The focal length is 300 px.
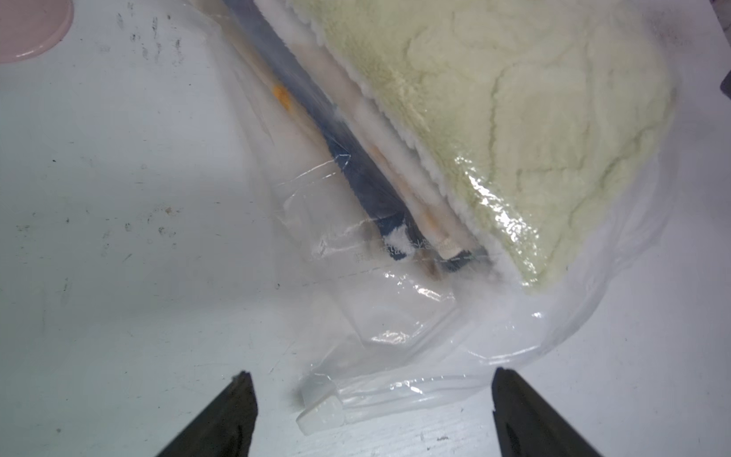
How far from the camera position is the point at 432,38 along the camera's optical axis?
0.150 meters

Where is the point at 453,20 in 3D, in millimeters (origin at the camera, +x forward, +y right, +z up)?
(156, 48, 107)

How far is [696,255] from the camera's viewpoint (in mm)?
334

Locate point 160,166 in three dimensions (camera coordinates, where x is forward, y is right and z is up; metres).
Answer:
(0.236, -0.157, 0.045)

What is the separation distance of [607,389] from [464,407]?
0.495ft

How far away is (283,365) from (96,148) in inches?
8.06

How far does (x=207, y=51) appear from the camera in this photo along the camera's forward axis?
263 mm

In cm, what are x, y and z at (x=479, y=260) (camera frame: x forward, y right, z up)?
(18.1, 7.1, -1.8)

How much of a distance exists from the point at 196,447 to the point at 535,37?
233 millimetres

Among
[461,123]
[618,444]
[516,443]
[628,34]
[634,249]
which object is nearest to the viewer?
[516,443]

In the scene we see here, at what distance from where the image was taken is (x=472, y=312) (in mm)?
262

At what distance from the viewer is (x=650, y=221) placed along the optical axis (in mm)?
329

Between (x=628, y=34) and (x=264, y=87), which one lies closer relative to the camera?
(x=628, y=34)

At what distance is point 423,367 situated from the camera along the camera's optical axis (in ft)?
0.802

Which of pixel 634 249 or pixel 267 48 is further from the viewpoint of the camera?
pixel 634 249

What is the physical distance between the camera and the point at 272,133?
0.848ft

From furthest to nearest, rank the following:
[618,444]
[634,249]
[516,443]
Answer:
[634,249] > [618,444] > [516,443]

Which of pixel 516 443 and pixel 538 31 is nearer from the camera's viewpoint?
pixel 516 443

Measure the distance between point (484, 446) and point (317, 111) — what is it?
0.914 ft

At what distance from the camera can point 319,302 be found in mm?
238

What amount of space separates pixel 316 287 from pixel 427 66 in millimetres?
167

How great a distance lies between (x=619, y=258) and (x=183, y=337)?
1.356ft

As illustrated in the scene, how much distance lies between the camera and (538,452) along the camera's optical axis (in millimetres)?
73
